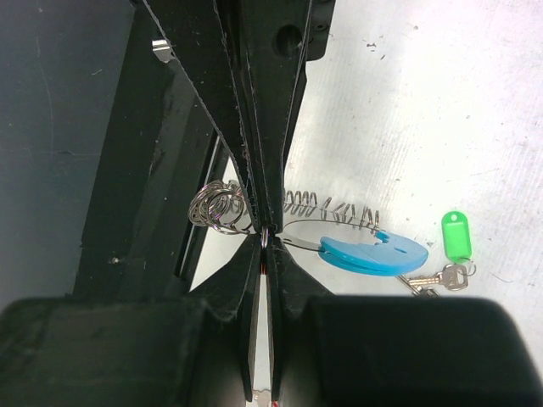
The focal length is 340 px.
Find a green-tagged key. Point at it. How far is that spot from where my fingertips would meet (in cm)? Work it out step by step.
Where the fingertips would meet: at (263, 244), depth ≈ 14.9 cm
Green-tagged key: at (455, 226), depth ≈ 31.2 cm
Ahead = object depth − fingertip depth = 31.2 − 14.9 = 16.3 cm
Right of the fingertips ≈ 17.8 cm
Down from the fingertips ≈ 0.4 cm
Total distance = √(ahead² + right² + down²) = √(16.3² + 17.8² + 0.4²) = 24.1 cm
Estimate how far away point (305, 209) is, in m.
0.34
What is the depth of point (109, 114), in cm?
39.8
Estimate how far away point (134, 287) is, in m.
0.40
